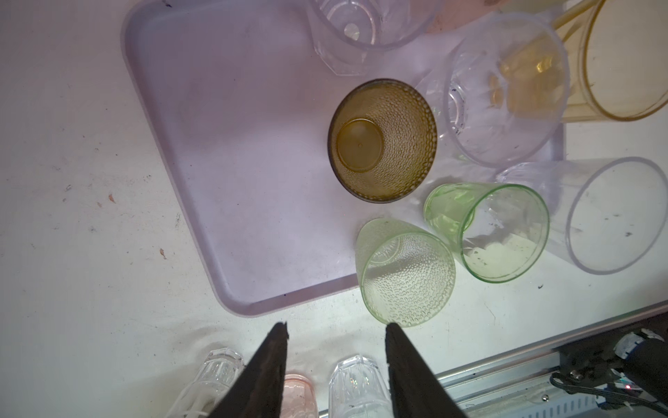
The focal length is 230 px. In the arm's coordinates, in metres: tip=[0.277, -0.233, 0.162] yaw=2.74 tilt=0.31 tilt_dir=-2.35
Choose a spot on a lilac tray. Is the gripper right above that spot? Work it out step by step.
Lilac tray: pixel (240, 92)
Where the gripper would land: (315, 232)
Gap right in the image ≈ -0.064 m
Gap up in the image ≈ 0.124 m
Image right, in the arm's axes = (cos(yaw), sin(yaw)) = (cos(2.74), sin(2.74)) = (-0.920, 0.391)
Image up, in the arm's axes = (-sin(yaw), cos(yaw)) = (-0.391, -0.920)
Move = gap right × image right + gap up × image up = -0.064 × (-0.920, 0.391) + 0.124 × (-0.391, -0.920) = (0.010, -0.139) m
Target = tip + move = (0.277, -0.233) + (0.010, -0.139) = (0.287, -0.372) m
Length of the move = √(0.010² + (-0.139)²) = 0.139 m
Lined up (within 0.02 m)? 0.139 ≥ 0.02, so no
